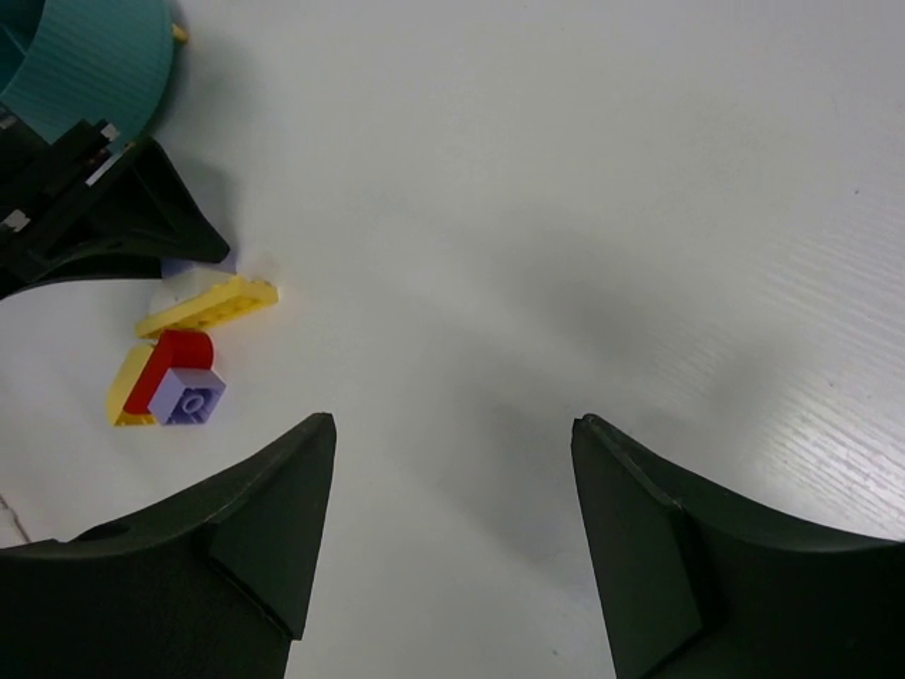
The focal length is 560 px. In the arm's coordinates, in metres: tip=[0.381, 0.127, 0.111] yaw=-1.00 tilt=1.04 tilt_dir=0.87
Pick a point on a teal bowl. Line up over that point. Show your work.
Teal bowl: at (85, 57)
Where the gripper would land: (573, 420)
Error right in the image ≈ -0.277 m
Error up in the image ≈ 0.222 m
Image right, in the arm's axes = (cos(yaw), sin(yaw)) = (cos(-1.00), sin(-1.00)) = (0.540, -0.841)
Image up, in the arm's axes = (-sin(yaw), cos(yaw)) = (0.841, 0.540)
Move = error right × image right + error up × image up = -0.277 × (0.540, -0.841) + 0.222 × (0.841, 0.540) = (0.037, 0.353) m
Target = tip + move = (0.381, 0.127) + (0.037, 0.353) = (0.418, 0.480) m
Length of the move = √(0.037² + 0.353²) = 0.355 m
Lined up before moving (within 0.02 m)? 0.355 ≥ 0.02, so no
